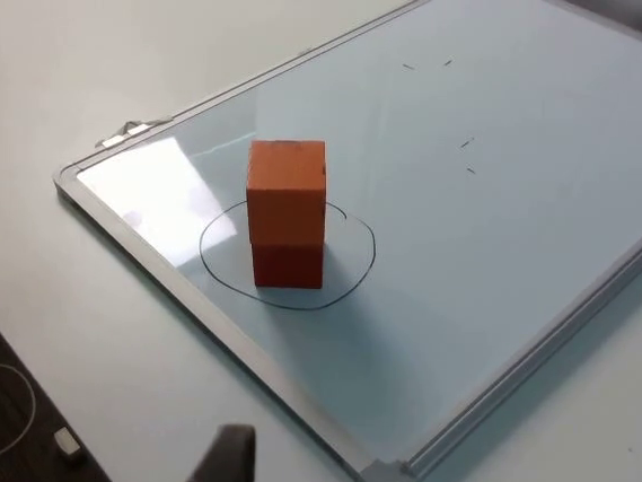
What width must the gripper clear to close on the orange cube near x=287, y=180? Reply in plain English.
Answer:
The physical width of the orange cube near x=287, y=180 comes out to 4.9 cm.
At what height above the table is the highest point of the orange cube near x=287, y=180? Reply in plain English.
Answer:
The top of the orange cube near x=287, y=180 is 10.7 cm above the table.
